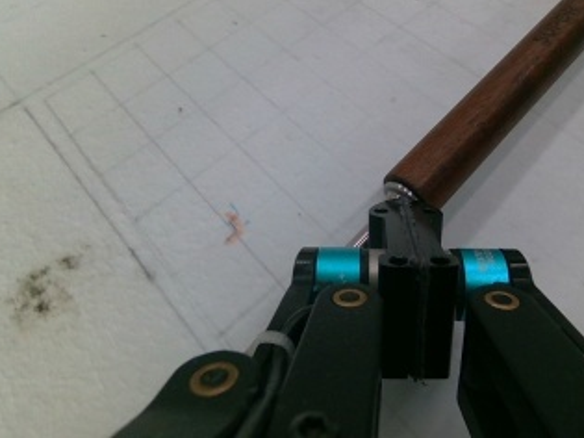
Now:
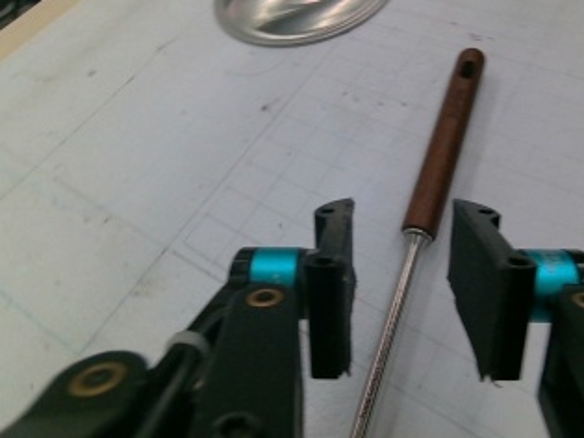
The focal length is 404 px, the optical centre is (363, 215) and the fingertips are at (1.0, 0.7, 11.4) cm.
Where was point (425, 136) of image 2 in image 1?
[431, 43]
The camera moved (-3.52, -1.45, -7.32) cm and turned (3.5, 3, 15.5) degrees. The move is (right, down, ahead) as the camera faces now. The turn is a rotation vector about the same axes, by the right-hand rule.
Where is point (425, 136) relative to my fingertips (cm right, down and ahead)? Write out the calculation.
Match in image 1: (431, 43)
Lens distortion: small
Corrected for the turn = (431, 43) rotated by (-3.5, -3, -15.5) degrees = (365, 63)
Shift in y = 63 - 136 = -73 px
Pixels from centre = 63 - 215 = -152 px
Depth = (focal length * move down - pixels from centre * move ahead) / shift = (404 * (-1.45) - (-152) * (-7.32)) / (-73) = (-585.8 - 1112.64) / (-73) = -1698.44 / (-73) = 23.3 cm
Right of the camera = (x - centre x) * depth / focal length = (425 - 363) * 23.3 / 404 = 3.6 cm
Down from the camera = (y - centre y) * depth / focal length = (136 - 215) * 23.3 / 404 = -4.6 cm
Offset = (right, down, depth) - fingertips = (3.6, -4.6, 23.3) - (1.0, 0.7, 11.4) = (2.6, -5.3, 11.9) cm
Is that point where the fingertips would close? no
